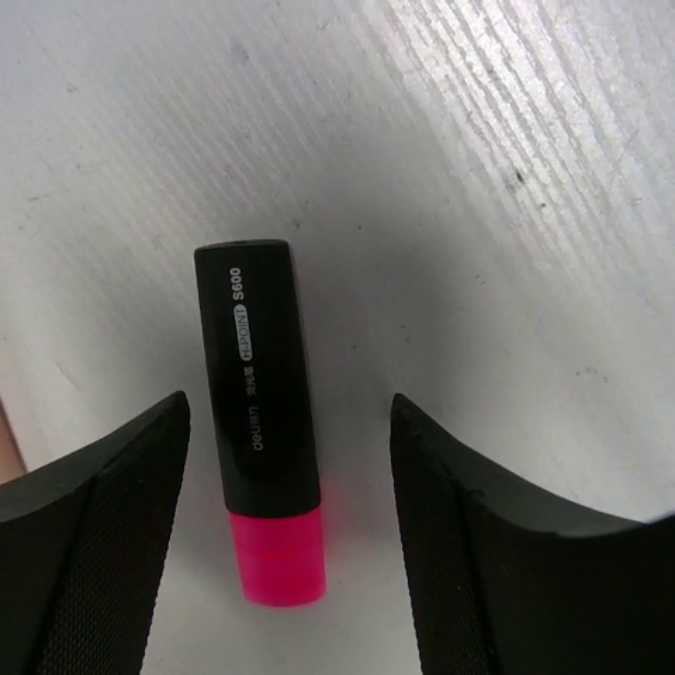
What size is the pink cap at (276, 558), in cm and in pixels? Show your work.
True size ≈ 2.5 cm
Endpoints: (238, 562), (323, 555)
Apparent size = √((323 − 238)² + (562 − 555)²) = 85 px
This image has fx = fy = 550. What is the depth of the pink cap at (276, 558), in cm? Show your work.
Depth = focal length × true size / apparent size = 550 × 2.5 / 85 = 16.2 cm
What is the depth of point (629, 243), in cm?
12.5
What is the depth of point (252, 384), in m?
0.14
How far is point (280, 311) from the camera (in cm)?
13.4
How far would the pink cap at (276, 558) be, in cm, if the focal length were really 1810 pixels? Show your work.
Depth = focal length × true size / apparent size = 1810 × 2.5 / 85 = 53.2 cm
